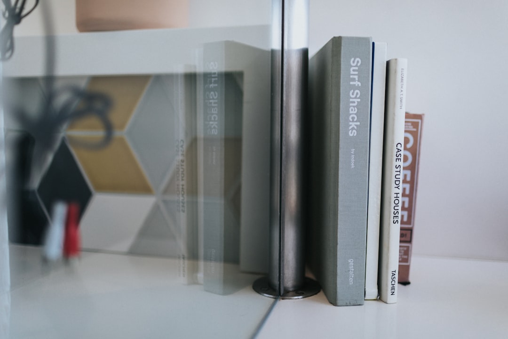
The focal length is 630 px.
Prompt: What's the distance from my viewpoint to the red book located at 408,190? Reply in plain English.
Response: Its depth is about 77.8 centimetres.

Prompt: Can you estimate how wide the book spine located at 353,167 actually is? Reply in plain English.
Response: Just about 3.2 centimetres.

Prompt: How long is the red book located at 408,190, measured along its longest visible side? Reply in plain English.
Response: Roughly 20.9 centimetres.

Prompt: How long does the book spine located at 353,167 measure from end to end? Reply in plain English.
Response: Looks like 29.6 centimetres.

